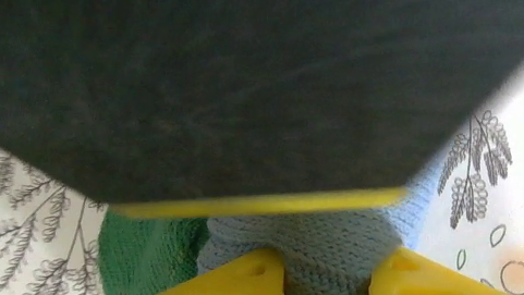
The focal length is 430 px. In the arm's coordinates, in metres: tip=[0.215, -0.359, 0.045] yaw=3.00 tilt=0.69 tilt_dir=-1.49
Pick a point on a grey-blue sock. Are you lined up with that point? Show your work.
Grey-blue sock: pixel (320, 249)
Going straight down, the gripper lands at: (326, 269)
Offset right in the picture: about 0.001 m
Offset up in the picture: about 0.005 m
Picture right, in the arm's axes = (cos(yaw), sin(yaw)) = (cos(3.00), sin(3.00)) = (-0.990, 0.141)
Picture up, in the arm's axes = (-sin(yaw), cos(yaw)) = (-0.141, -0.990)
Move = offset right * picture right + offset up * picture up = 0.001 * (-0.990, 0.141) + 0.005 * (-0.141, -0.990) = (-0.002, -0.005) m
Goal = tip + move = (0.215, -0.359) + (-0.002, -0.005) = (0.213, -0.364) m
Distance to move = sqrt((-0.002)^2 + (-0.005)^2) = 0.005 m
Lined up (within 0.02 m)? 0.005 < 0.02, so yes
